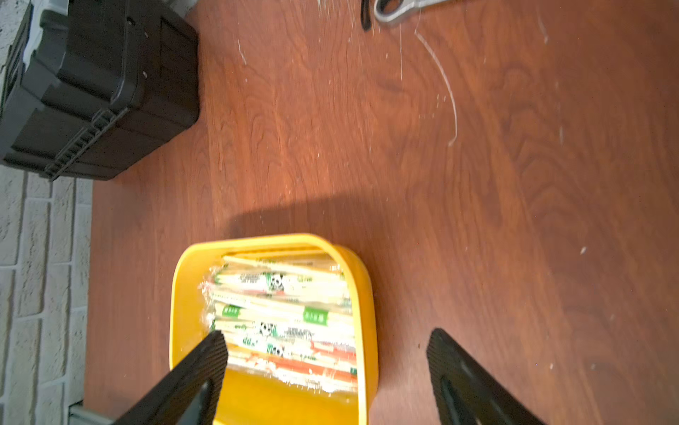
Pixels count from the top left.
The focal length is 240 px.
Where is the black toolbox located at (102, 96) left-right relative to the gripper fingers, and how far in centimetres? Answer: left 31.6
Tell me how to nudge the arm so it's aiming right at the shallow yellow plastic tray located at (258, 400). [centimetres] Answer: left 7.6 / down 18.7
Forward distance along the tool axis, fingertips to the shallow yellow plastic tray in centimetres? Number only. Answer: 7.5
I need the approach-axis distance from the fingertips to the black toolbox. [centimetres] Number only. Answer: 29.2
vertical gripper-frame offset to the black toolbox in centimetres? Answer: up 7.2
